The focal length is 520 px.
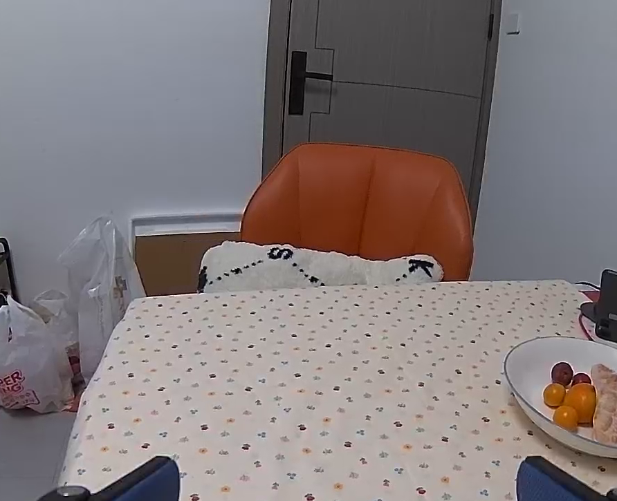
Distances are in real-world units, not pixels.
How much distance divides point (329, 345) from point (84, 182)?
1.520 m

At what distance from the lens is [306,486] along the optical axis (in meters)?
0.371

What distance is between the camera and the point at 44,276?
1853 mm

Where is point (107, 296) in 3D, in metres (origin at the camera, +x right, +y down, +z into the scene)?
(-0.679, 0.136, 1.644)

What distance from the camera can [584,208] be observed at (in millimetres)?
1414

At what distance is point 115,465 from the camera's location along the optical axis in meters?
0.382

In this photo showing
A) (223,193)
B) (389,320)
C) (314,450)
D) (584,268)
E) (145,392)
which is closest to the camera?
(314,450)

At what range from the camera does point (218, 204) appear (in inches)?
75.48

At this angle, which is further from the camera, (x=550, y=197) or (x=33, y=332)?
(x=550, y=197)

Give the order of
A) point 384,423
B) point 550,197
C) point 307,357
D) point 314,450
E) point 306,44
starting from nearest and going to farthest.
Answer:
1. point 314,450
2. point 384,423
3. point 307,357
4. point 550,197
5. point 306,44

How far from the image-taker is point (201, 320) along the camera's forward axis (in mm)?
636

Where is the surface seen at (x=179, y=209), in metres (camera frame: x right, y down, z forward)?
(-0.481, -0.164, 1.891)

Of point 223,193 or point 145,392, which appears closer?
point 145,392

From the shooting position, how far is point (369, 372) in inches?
20.96

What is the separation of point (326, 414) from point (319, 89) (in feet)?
5.113

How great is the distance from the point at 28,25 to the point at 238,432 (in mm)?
1789

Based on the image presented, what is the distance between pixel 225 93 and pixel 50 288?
3.293 feet

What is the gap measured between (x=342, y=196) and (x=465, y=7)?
1242mm

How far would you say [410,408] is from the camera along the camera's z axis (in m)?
0.474

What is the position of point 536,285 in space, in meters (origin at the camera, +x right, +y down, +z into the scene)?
(0.377, 0.050, 0.797)

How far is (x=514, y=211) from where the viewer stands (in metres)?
1.798

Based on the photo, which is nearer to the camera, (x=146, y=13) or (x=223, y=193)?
(x=146, y=13)

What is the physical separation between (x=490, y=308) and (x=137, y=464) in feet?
1.716
